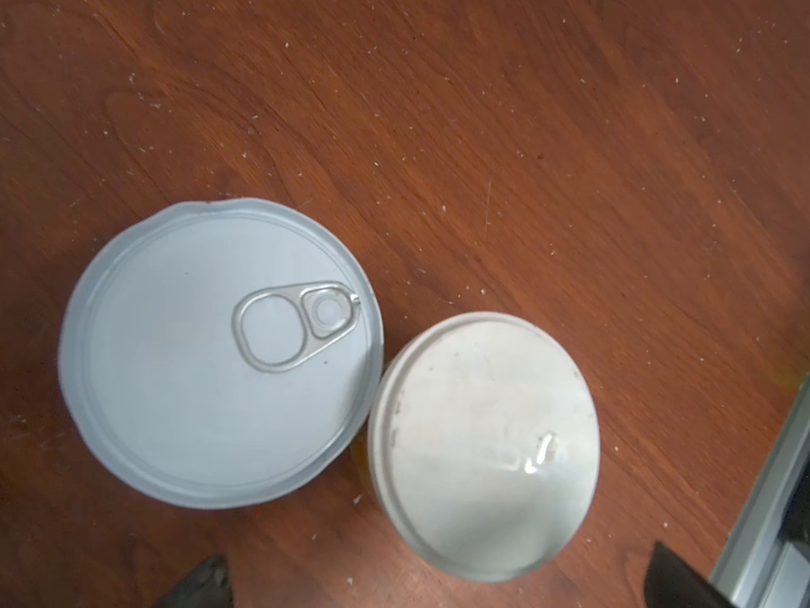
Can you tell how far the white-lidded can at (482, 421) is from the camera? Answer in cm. About 11.0 centimetres
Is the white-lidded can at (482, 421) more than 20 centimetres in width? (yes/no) No
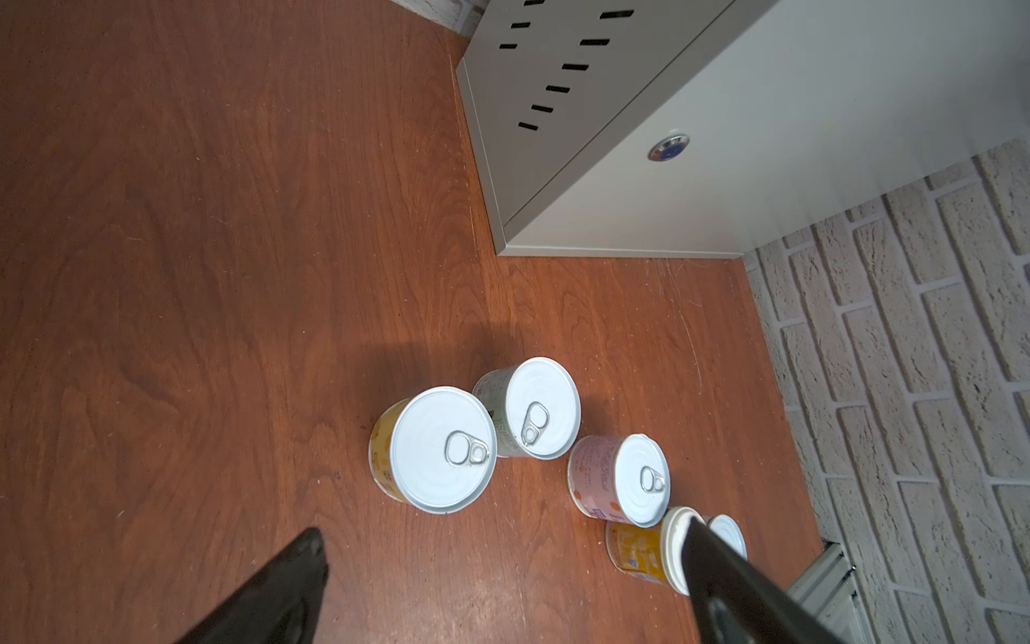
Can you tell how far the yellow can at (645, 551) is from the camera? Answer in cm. About 32.6 centimetres
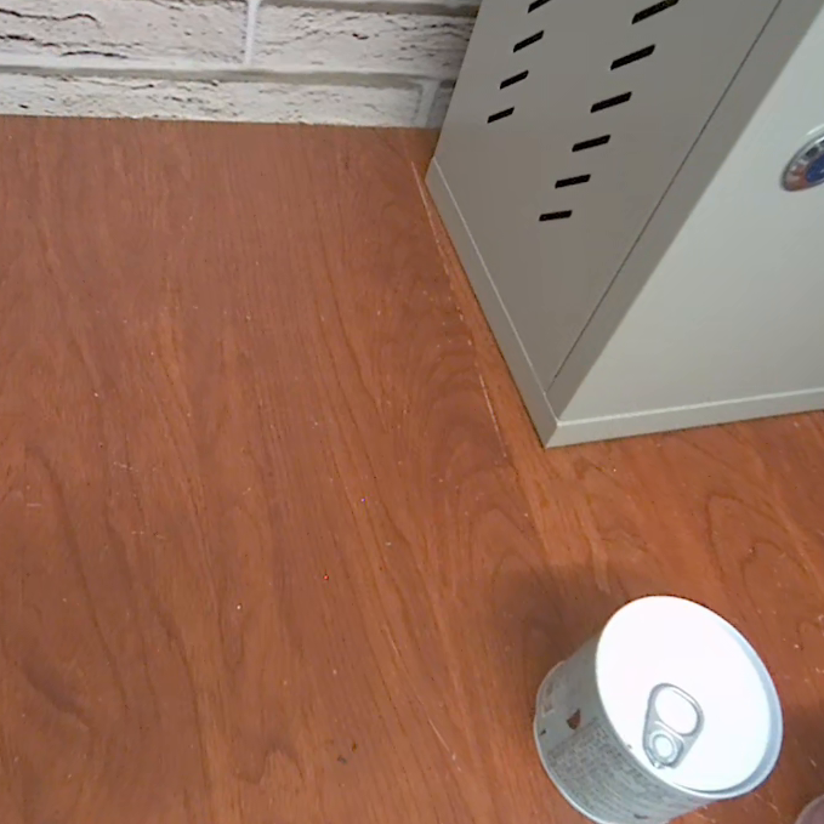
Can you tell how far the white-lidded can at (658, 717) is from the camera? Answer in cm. About 31.6 centimetres
